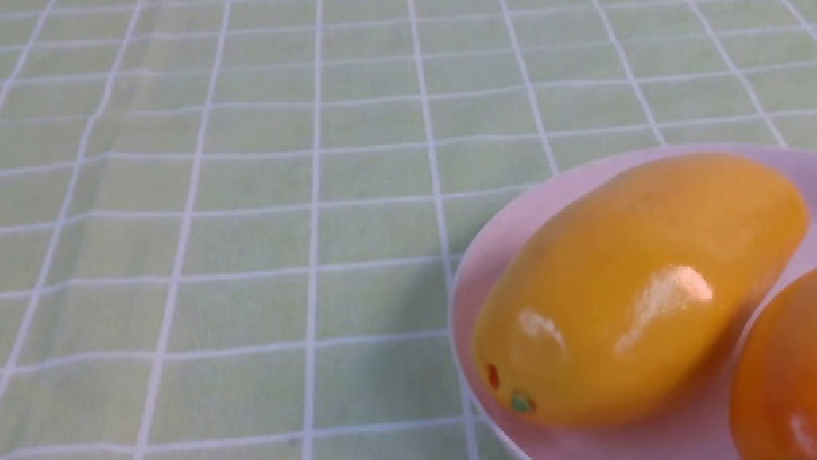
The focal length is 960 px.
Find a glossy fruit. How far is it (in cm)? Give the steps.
Location: (633, 292)
Edges: (551, 220), (727, 353)
Span in the image = sqrt((727 - 551)**2 + (353 - 220)**2) = 221 px
True span ~ 6.1 cm
Distance = focal length * true span / span in the image = 960 * 6.1 / 221 = 26.5 cm
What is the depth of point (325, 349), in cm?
31.2
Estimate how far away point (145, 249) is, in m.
0.354
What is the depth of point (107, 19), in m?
0.497
